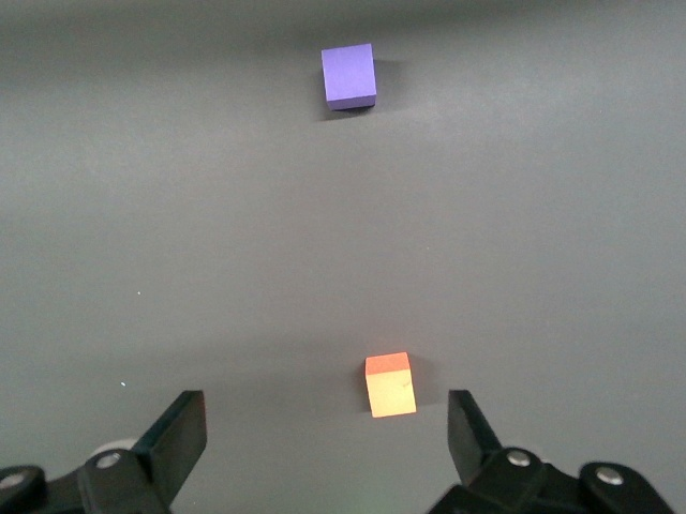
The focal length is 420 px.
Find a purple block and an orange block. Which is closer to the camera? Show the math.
Purple block: at (348, 76), depth ≈ 51.4 cm
Orange block: at (390, 384), depth ≈ 57.7 cm
Compare the depths: 51.4 < 57.7
Closer to the camera: purple block
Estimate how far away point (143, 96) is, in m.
0.575
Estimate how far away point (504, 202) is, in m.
0.572
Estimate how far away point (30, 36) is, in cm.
57.1
